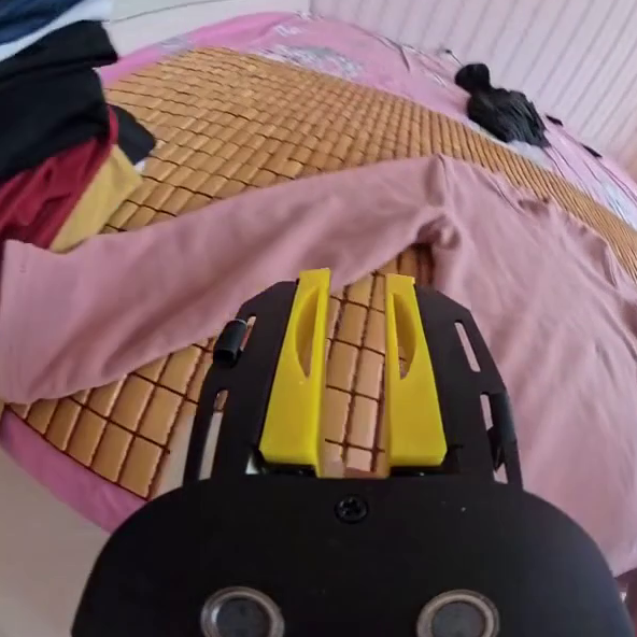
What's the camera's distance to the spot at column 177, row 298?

264 millimetres

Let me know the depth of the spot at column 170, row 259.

277 millimetres

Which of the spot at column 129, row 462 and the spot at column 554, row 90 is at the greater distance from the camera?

the spot at column 554, row 90

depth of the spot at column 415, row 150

500 millimetres

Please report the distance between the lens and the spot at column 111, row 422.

206 millimetres

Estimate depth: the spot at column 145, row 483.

192 millimetres

